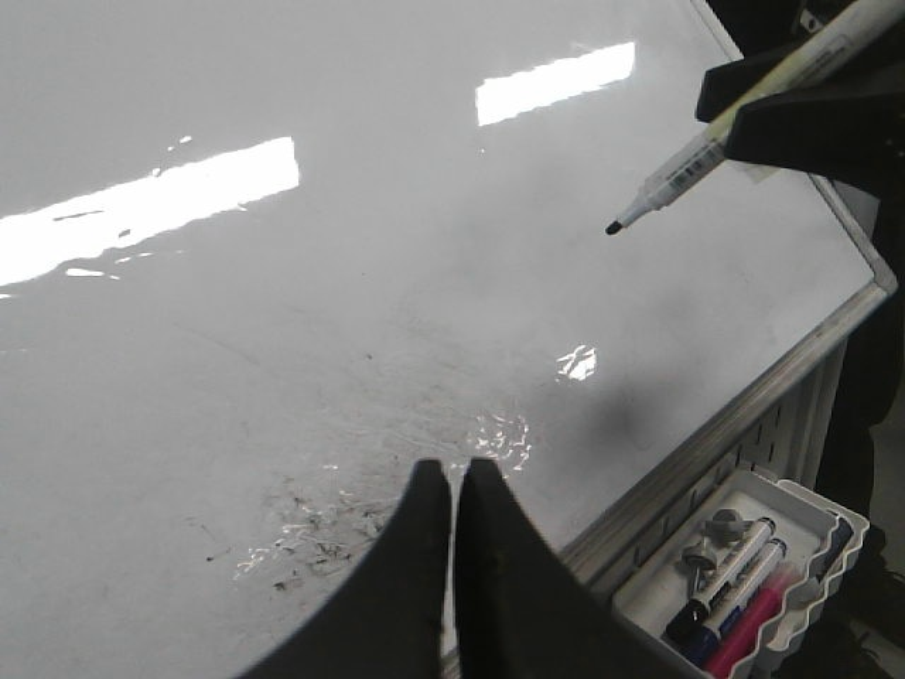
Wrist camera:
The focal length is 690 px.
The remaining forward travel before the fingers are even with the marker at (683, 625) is 10.8 inches.
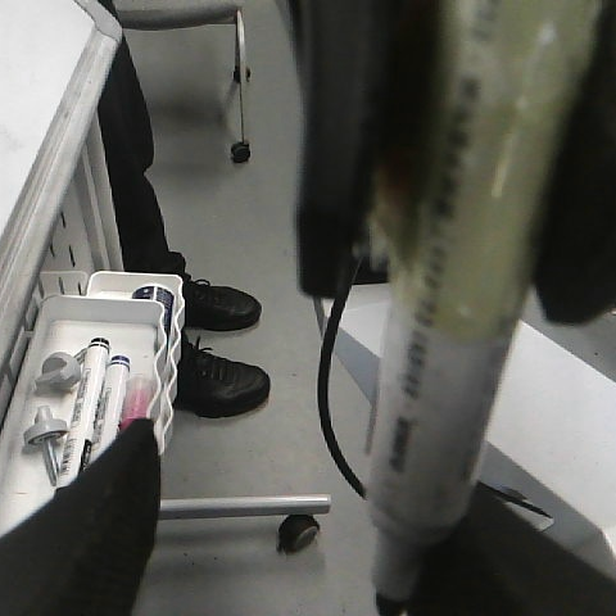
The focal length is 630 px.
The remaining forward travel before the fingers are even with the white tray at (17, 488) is 8.0 inches.
